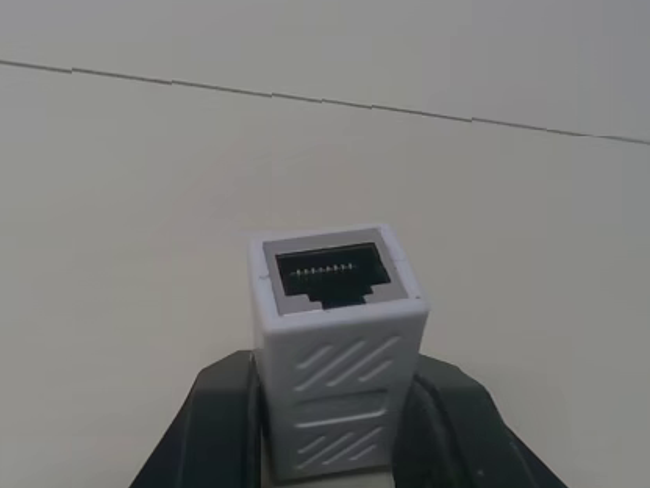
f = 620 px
**How much does the white coupler measure along its longest side?
(A) 3.6 cm
(B) 2.0 cm**
A

**Can I get the width of the white coupler?
(A) 4.4 cm
(B) 2.1 cm**
B

**From the camera, how far is the white coupler?
(A) 7.8 cm
(B) 12.6 cm
(C) 4.8 cm**
A

